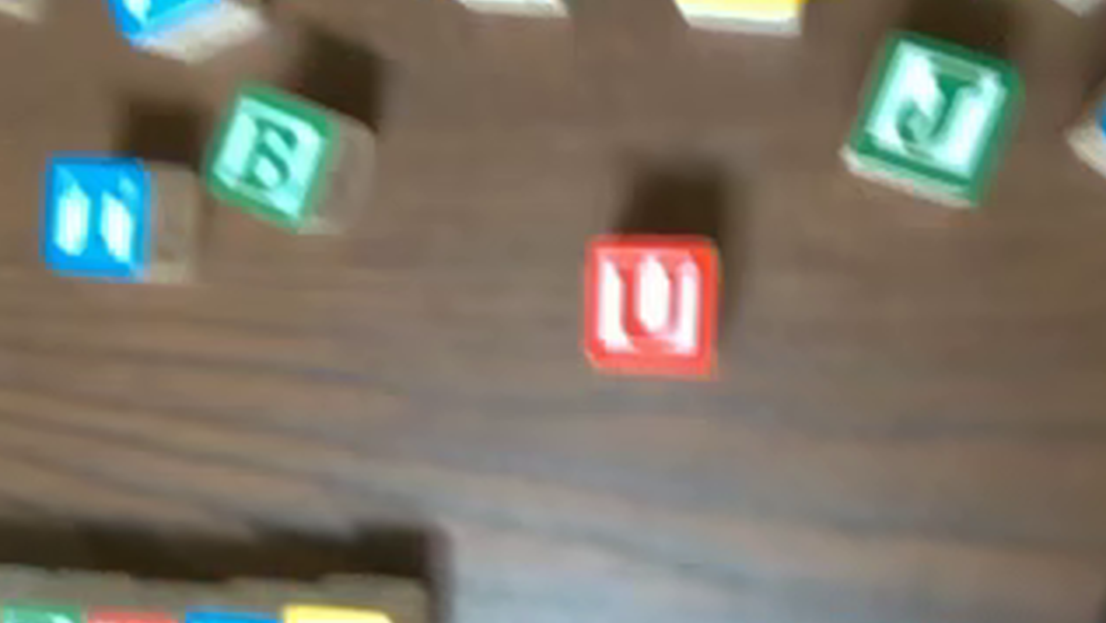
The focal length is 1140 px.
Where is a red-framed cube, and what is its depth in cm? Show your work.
Position in the image: (649, 274)
Opposite edges: (648, 372), (654, 239)
Size in the image = √((654 - 648)² + (372 - 239)²) = 133 px
True size ≈ 3.2 cm
Distance = focal length · true size / size in the image = 1140 · 3.2 / 133 = 27.4 cm
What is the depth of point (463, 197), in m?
0.316
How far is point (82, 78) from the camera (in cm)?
34.2
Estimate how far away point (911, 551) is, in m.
0.291
